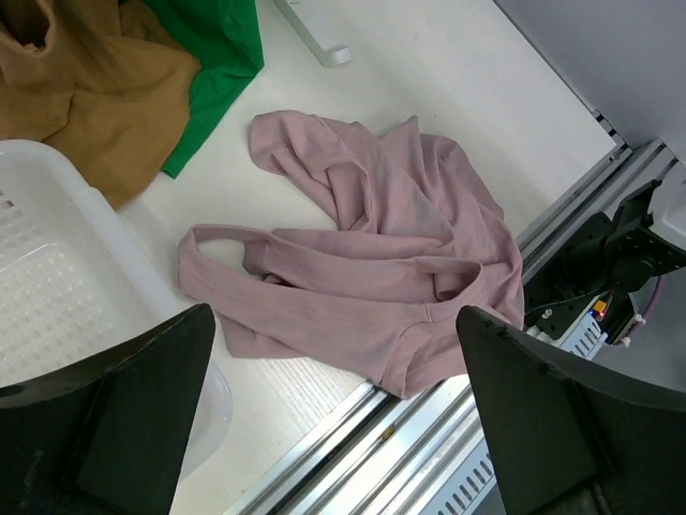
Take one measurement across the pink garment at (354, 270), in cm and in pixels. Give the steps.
Actual span ~ 26.9 cm
Edge pixels: (331, 364), (388, 134)
Apparent span = sqrt((388 - 331)**2 + (364 - 134)**2) = 237 px
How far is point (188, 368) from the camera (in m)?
0.12
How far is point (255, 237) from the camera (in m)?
0.41
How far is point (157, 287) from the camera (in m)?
0.29
